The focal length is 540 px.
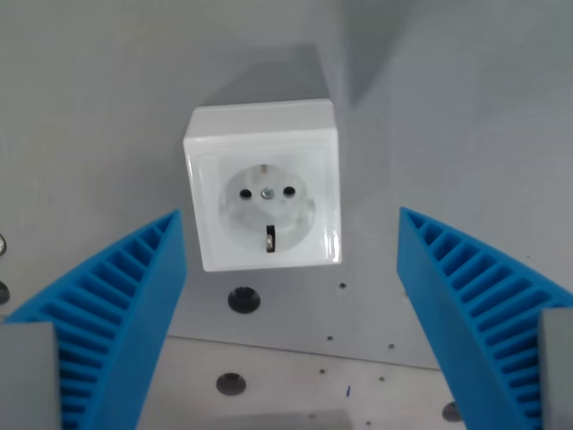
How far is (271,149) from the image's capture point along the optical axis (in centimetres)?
21.2

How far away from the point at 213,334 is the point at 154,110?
13.2 centimetres

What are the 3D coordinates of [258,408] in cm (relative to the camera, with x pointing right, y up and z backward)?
(-1.9, -11.6, -33.6)

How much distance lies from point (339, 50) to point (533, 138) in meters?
0.103

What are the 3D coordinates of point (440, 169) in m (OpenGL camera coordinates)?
(0.074, 0.025, -0.267)

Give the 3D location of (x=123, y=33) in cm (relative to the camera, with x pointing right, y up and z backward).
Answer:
(-7.3, 8.2, -23.9)

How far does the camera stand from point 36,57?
0.798 ft

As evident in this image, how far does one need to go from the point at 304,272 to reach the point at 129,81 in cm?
13.1

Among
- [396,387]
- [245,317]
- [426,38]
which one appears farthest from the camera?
[396,387]

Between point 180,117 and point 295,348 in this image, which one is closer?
point 180,117

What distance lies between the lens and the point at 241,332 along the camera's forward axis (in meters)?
0.311

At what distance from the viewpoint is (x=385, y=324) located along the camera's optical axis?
30.9cm

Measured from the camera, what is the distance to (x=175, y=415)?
340 mm

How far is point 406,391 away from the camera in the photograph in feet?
1.085

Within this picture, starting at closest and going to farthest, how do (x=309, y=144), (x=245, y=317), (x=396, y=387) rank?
(x=309, y=144)
(x=245, y=317)
(x=396, y=387)

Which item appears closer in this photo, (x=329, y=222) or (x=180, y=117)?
(x=329, y=222)

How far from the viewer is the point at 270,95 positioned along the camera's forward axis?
25.1 centimetres

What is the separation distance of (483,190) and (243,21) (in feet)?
0.466

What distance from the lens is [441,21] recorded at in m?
0.237

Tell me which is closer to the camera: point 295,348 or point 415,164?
point 415,164

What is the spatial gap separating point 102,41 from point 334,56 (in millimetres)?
103

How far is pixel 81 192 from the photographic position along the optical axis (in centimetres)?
27.2

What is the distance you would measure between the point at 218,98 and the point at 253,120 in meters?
0.033
